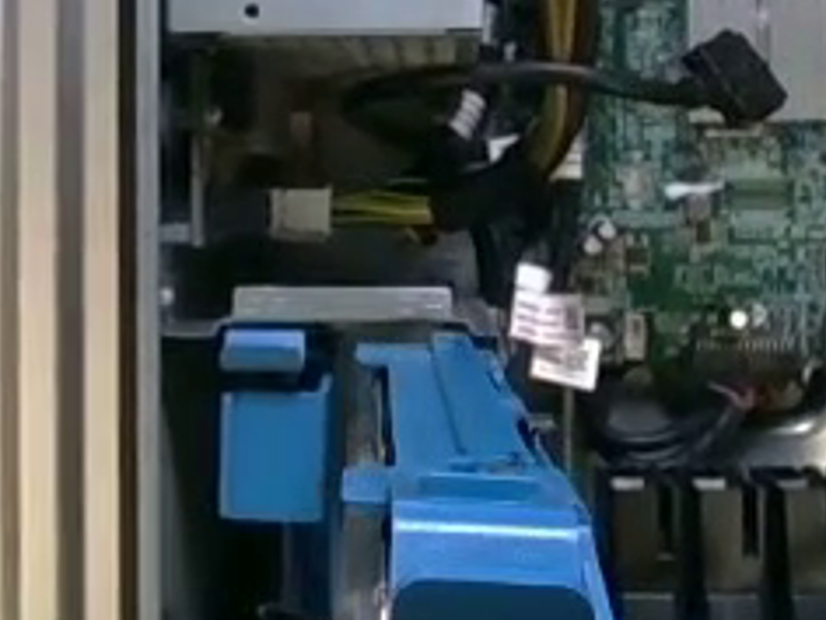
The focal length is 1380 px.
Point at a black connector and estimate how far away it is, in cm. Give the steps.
Location: (736, 78)
Endpoints: (707, 41), (763, 122)
Span in pixels = √((763 - 707)² + (122 - 41)²) = 98 px
Real span ≈ 2.4 cm
Depth = focal length · real span / span in pixels = 1380 · 2.4 / 98 = 33.8 cm
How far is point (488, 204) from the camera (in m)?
0.35
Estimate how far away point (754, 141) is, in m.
0.41
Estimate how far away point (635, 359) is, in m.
0.41
